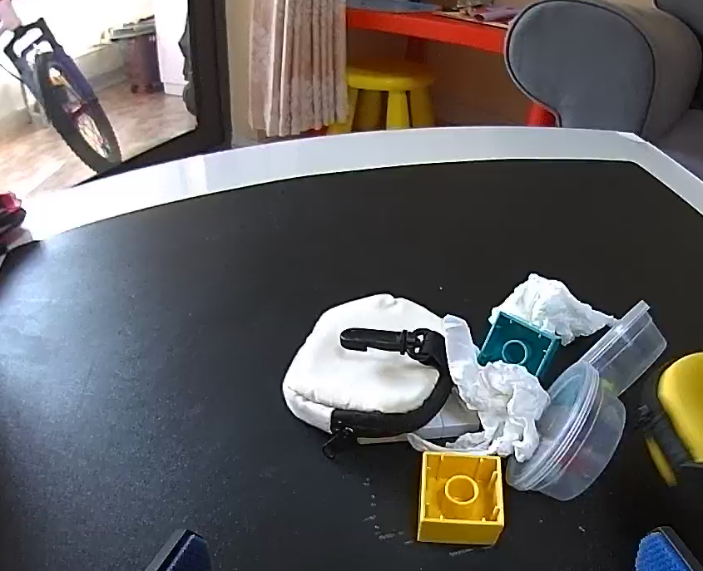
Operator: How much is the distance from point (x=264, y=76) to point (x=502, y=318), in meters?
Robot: Approx. 1.260 m.
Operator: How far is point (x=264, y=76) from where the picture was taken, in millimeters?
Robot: Approx. 1306 mm.
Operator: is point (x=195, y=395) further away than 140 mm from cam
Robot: Yep.
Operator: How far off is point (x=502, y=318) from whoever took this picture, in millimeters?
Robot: Approx. 241 mm.
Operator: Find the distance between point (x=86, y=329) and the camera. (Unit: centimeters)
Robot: Approx. 29.6 cm.
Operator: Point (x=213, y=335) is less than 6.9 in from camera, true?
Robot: Nope.
